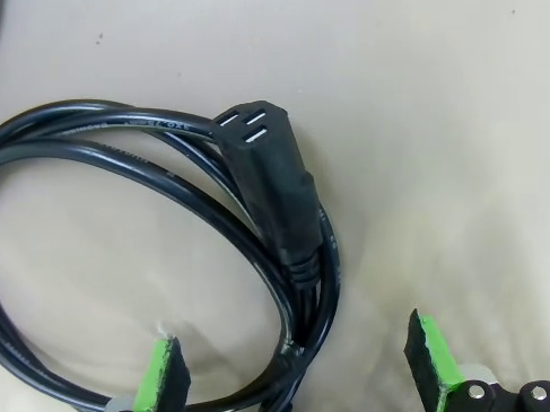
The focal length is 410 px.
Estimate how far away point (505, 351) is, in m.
0.171
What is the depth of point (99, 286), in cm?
14.7
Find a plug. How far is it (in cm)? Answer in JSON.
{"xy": [253, 133], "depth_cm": 9.5}
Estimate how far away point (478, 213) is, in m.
0.142
